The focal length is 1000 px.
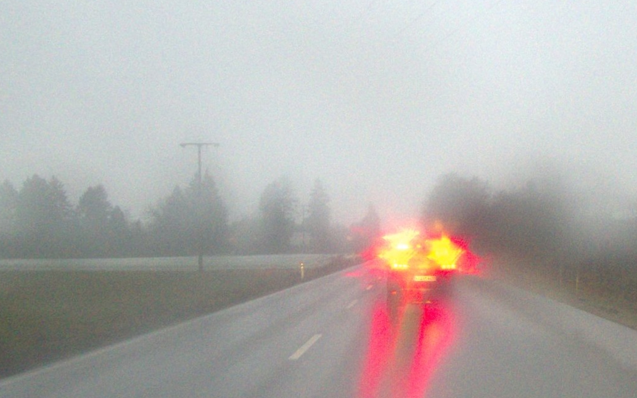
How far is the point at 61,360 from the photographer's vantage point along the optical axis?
16909 mm

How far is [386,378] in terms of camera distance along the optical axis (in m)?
21.9

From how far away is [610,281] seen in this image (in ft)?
127

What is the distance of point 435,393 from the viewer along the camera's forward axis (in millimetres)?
21794

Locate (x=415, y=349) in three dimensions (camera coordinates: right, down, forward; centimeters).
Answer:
(216, 319, 2192)

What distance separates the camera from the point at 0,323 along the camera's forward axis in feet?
130

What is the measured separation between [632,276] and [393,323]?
1629 centimetres

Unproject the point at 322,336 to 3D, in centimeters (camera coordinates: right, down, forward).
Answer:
(7, 229, 1743)

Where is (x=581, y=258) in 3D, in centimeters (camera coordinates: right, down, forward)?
(1238, 265, 4599)

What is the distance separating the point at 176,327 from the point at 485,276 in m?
6.85

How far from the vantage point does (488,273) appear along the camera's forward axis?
21909 mm

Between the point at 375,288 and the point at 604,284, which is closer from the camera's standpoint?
the point at 375,288

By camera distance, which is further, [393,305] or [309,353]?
[393,305]

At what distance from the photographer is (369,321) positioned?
2197 centimetres

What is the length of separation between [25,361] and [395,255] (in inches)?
346

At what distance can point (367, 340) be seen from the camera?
72.1ft

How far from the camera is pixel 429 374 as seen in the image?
21.8 metres

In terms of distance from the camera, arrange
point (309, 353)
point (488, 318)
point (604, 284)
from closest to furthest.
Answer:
1. point (309, 353)
2. point (488, 318)
3. point (604, 284)

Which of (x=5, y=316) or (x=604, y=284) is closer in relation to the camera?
(x=604, y=284)

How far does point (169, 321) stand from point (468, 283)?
761 cm

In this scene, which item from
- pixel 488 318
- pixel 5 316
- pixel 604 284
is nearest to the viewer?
pixel 488 318

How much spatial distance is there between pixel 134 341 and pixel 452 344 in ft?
23.6

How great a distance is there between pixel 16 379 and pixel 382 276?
1032 centimetres
